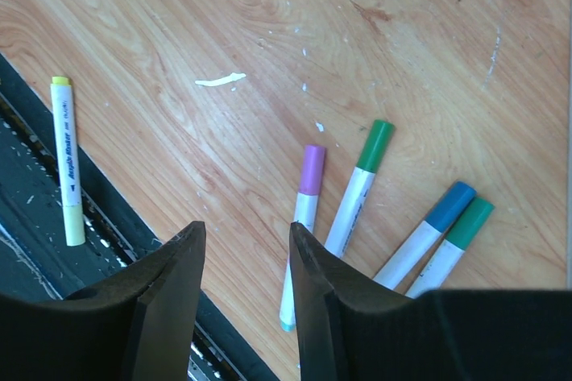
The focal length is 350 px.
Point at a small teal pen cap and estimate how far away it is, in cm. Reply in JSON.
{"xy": [448, 209], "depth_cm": 19.6}
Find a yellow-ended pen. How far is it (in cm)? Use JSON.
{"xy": [61, 89], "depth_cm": 24.2}
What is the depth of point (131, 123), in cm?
24.2
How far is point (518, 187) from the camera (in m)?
0.20
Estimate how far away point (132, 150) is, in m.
0.24
